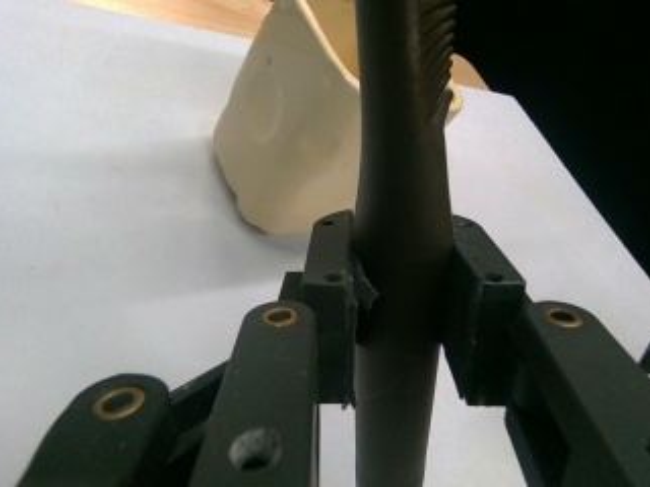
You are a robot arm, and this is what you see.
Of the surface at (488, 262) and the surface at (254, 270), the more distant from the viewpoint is the surface at (254, 270).
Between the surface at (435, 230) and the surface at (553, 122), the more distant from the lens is the surface at (553, 122).
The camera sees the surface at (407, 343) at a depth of 92 millimetres.
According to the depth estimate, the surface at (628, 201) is 1066 millimetres from the camera.
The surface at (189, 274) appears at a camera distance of 217 millimetres.
